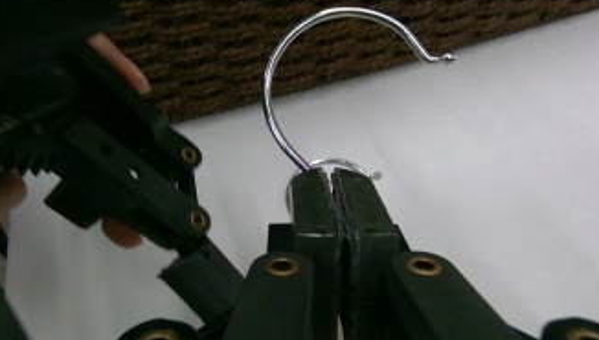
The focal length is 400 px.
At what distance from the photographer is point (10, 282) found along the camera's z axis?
0.629ft

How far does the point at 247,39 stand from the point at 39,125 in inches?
5.13

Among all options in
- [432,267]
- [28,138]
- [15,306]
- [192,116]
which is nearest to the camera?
[432,267]

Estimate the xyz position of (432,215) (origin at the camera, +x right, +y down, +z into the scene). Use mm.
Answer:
(67, 23, 202)

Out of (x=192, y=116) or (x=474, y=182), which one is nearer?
(x=474, y=182)

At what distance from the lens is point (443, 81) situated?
10.09 inches

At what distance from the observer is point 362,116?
0.797 feet

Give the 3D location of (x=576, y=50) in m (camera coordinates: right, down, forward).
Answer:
(0.183, -0.079, 0.267)

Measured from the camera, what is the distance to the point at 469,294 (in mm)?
60

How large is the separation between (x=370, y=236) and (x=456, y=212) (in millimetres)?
147

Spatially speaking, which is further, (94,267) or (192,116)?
(192,116)

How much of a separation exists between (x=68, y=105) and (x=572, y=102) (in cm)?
26.4

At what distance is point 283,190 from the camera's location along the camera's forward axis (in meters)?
0.216

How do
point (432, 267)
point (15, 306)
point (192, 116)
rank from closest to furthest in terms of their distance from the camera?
point (432, 267) → point (15, 306) → point (192, 116)

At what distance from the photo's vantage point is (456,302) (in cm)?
5.8

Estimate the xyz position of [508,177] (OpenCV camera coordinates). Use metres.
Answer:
(0.111, 0.004, 0.213)

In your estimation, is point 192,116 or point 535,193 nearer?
point 535,193

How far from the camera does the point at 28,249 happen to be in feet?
0.662

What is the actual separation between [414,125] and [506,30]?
10.1 centimetres

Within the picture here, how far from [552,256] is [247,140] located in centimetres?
16.8

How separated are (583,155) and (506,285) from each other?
0.094 metres

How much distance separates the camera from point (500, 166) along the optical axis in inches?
8.56

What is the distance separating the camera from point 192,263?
11.1 centimetres
